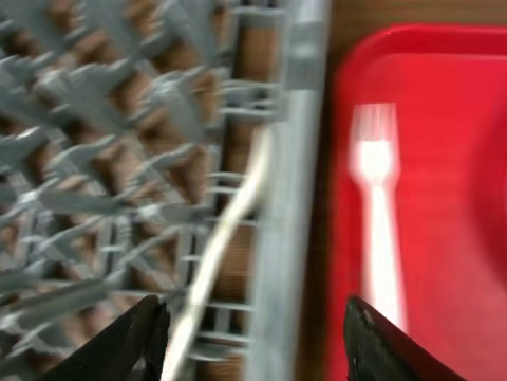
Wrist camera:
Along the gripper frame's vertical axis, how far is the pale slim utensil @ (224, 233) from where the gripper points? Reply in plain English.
The TCP, moving up or down in the end effector's frame to center on the pale slim utensil @ (224, 233), needs to go 4.4 cm down.

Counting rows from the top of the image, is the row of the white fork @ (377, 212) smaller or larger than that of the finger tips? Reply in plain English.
The row number is smaller for the white fork @ (377, 212).

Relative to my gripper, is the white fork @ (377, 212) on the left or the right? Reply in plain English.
Relative to the end effector, the white fork @ (377, 212) falls on the right.

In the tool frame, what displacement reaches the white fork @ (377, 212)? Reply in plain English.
Measured from the fingertips in the end effector's frame, the white fork @ (377, 212) lies 7.9 cm right, 3.8 cm down and 12.3 cm forward.

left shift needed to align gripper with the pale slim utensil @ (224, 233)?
yes

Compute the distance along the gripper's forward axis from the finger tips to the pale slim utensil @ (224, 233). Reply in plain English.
Projected onto the approach axis, the distance from the fingertips to the pale slim utensil @ (224, 233) comes to 10.8 cm.

